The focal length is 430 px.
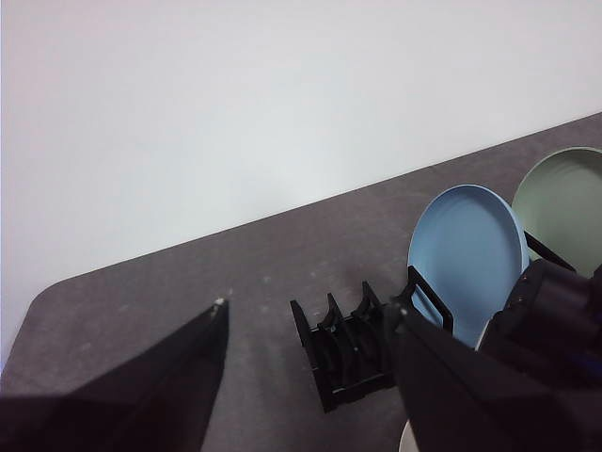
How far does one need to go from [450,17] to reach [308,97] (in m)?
0.294

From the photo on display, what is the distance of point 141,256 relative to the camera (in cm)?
86.7

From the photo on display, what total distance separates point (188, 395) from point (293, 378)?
49.0 centimetres

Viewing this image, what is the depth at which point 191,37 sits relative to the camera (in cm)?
70.3

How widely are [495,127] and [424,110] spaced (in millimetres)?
181

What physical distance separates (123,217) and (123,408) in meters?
0.822

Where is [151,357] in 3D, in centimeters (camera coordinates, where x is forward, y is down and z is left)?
(9.3, 2.8, 3.4)

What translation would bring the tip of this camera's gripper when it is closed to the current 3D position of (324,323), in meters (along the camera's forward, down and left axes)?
(0.452, 0.105, -0.023)

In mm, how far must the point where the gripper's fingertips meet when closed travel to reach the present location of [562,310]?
182

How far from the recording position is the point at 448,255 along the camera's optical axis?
57.6 cm

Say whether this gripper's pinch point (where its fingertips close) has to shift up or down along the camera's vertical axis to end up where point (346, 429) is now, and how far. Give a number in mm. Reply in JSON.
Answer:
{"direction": "down", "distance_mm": 205}

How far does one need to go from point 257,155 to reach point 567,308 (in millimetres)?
667

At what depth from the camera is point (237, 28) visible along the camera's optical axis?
2.336ft

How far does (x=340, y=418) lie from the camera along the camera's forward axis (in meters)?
0.502

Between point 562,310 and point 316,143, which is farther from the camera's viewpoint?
point 316,143

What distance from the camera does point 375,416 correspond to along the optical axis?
0.496 meters

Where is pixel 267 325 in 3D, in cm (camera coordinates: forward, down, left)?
(64.7, 14.9, 6.1)

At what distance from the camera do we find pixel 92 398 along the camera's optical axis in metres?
0.069

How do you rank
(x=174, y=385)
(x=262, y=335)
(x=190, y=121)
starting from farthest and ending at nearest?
1. (x=190, y=121)
2. (x=262, y=335)
3. (x=174, y=385)

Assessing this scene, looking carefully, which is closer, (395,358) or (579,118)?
(395,358)

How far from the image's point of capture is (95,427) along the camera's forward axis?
2.49 inches

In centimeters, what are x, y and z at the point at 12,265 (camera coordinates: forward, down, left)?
(81.3, 7.2, 56.0)

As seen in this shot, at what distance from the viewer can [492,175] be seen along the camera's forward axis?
2.792 feet

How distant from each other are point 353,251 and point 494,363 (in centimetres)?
66.2

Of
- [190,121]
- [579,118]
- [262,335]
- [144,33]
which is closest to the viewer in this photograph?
[262,335]

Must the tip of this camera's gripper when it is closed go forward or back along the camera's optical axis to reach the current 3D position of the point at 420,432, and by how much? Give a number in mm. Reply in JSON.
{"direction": "back", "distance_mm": 27}

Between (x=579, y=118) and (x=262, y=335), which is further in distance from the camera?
(x=579, y=118)
